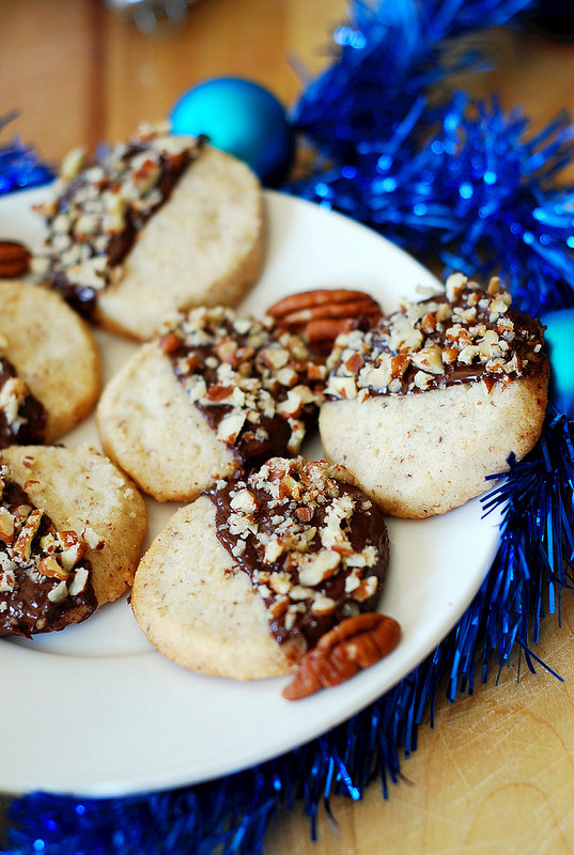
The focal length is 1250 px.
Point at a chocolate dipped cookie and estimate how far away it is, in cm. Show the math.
Location: (262, 569)
Edges: (144, 633), (375, 507)
Apparent size = √((375 − 144)² + (633 − 507)²) = 263 px
Physical size ≈ 6.1 cm
Depth = focal length × physical size ÷ apparent size = 1250 × 6.1 ÷ 263 = 29.0 cm
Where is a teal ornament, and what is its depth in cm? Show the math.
Location: (238, 124)
Edges: (186, 92), (292, 157)
Apparent size = √((292 − 186)² + (157 − 92)²) = 124 px
Physical size ≈ 3.8 cm
Depth = focal length × physical size ÷ apparent size = 1250 × 3.8 ÷ 124 = 38.3 cm
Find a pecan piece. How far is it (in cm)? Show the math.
Location: (344, 653)
Edges: (283, 694), (394, 620)
Apparent size = √((394 − 283)² + (694 − 620)²) = 133 px
Physical size ≈ 3.0 cm
Depth = focal length × physical size ÷ apparent size = 1250 × 3.0 ÷ 133 = 28.2 cm
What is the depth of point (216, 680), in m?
0.288
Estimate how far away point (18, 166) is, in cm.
41.0
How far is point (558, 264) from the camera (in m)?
0.354
